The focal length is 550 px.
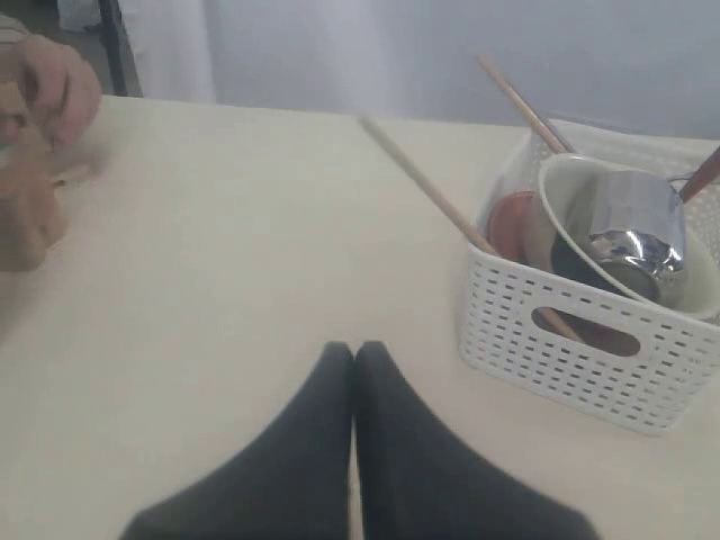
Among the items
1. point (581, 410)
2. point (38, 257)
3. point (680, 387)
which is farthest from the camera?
point (38, 257)

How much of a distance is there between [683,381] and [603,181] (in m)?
0.124

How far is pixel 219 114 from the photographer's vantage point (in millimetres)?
667

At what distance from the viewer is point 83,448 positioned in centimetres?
30.1

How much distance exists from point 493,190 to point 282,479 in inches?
13.29

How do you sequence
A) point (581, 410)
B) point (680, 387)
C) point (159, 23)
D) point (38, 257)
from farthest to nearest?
point (159, 23) → point (38, 257) → point (581, 410) → point (680, 387)

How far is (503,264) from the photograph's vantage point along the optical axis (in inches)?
11.75

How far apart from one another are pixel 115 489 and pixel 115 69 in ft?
2.894

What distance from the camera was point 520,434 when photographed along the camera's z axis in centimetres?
32.9

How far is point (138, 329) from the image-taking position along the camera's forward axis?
0.373 metres

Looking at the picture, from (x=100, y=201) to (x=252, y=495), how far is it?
488 millimetres

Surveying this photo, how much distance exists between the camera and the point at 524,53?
908 millimetres

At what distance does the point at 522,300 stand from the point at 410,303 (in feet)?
0.393

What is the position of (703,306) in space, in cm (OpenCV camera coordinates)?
(17.8, 3.2, 28.8)

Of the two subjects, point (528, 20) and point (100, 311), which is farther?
point (528, 20)

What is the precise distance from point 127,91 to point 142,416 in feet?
2.749

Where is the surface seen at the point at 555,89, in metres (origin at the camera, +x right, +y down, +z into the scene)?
(0.330, -0.262, 0.937)

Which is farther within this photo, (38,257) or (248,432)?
(38,257)

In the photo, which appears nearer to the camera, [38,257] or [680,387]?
[680,387]

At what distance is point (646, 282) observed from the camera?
0.295 m

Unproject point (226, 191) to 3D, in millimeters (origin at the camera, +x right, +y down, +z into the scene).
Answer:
(-124, -50, 522)

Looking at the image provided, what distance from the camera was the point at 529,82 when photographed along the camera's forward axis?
3.067 feet

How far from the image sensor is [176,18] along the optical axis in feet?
2.762
